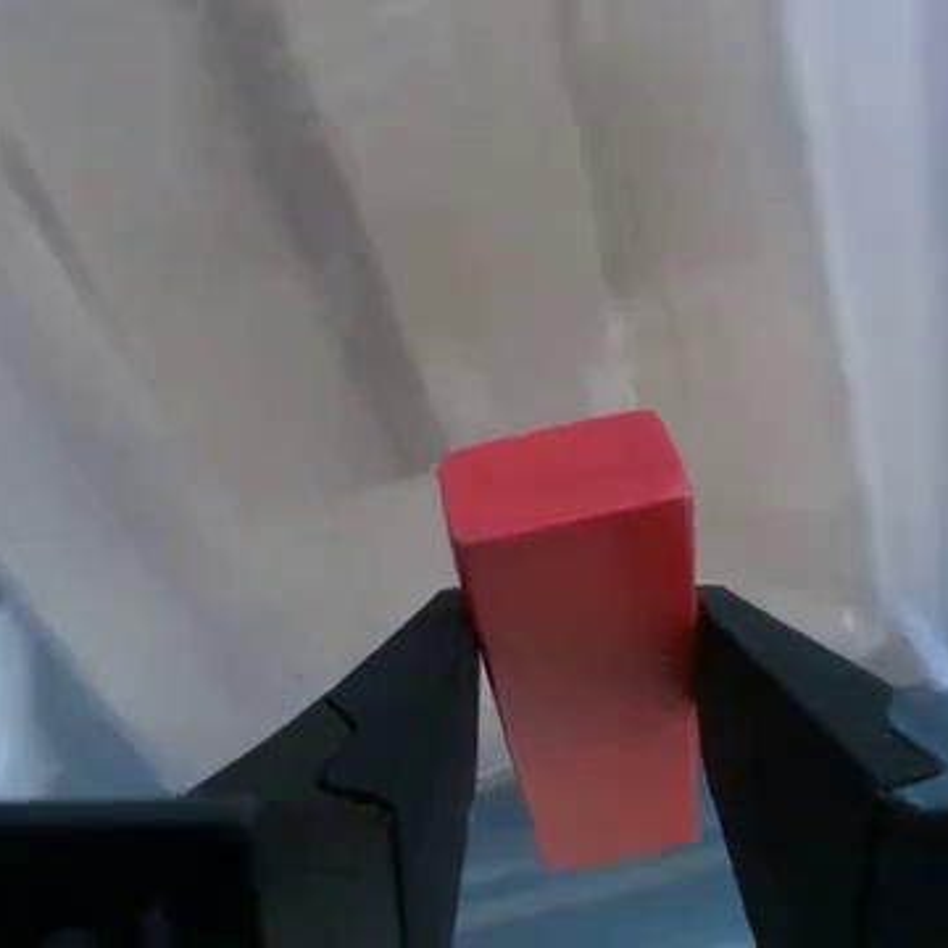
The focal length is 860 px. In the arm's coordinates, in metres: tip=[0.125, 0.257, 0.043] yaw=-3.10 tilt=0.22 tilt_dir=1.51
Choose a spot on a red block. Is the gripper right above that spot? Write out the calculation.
Red block: pixel (570, 633)
Going straight down, the gripper lands at: (590, 622)
Offset right in the picture ~ -0.004 m
Offset up in the picture ~ 0.009 m
Picture right, in the arm's axes = (cos(yaw), sin(yaw)) = (cos(-3.10), sin(-3.10)) = (-0.999, -0.042)
Picture up, in the arm's axes = (-sin(yaw), cos(yaw)) = (0.042, -0.999)
Move = offset right * picture right + offset up * picture up = -0.004 * (-0.999, -0.042) + 0.009 * (0.042, -0.999) = (0.004, -0.009) m
Goal = tip + move = (0.125, 0.257) + (0.004, -0.009) = (0.129, 0.248) m
Distance to move = sqrt(0.004**2 + (-0.009)**2) = 0.010 m
Lined up (within 0.02 m)? 0.010 < 0.02, so yes
